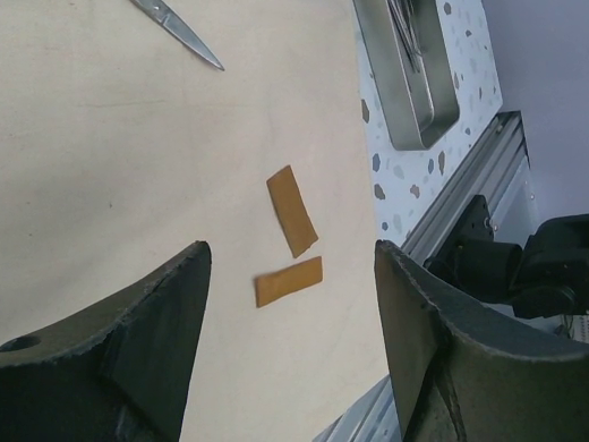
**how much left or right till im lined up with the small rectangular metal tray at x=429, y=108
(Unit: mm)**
Right by 124 millimetres.

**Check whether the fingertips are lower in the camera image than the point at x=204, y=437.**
No.

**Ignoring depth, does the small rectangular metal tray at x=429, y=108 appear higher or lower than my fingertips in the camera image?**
Higher.

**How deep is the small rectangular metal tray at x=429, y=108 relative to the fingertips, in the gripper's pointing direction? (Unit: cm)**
26.8 centimetres.

